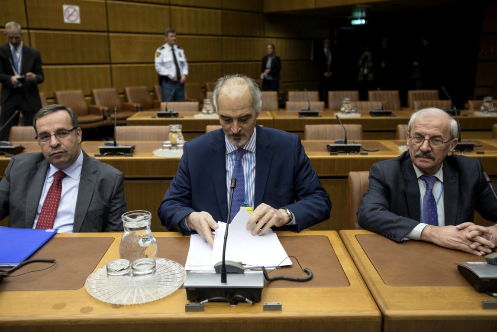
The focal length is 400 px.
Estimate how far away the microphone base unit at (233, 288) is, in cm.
116.0
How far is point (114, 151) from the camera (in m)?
3.215
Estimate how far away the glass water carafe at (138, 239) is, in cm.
132.3
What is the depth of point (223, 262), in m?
1.196
